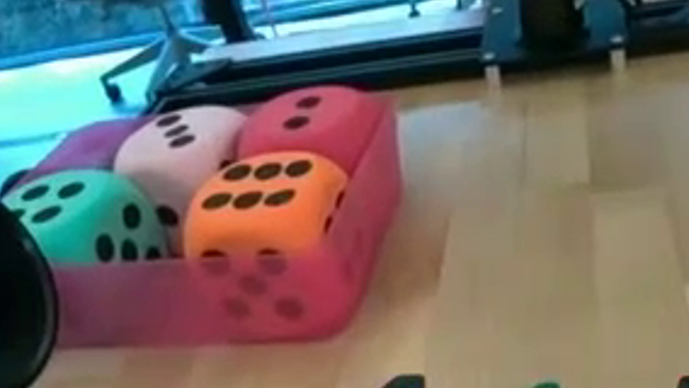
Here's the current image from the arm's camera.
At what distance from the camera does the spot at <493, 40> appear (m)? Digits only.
0.723

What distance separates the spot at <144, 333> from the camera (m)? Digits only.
0.499

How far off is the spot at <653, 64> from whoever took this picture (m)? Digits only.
0.650

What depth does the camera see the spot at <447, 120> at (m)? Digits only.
0.661

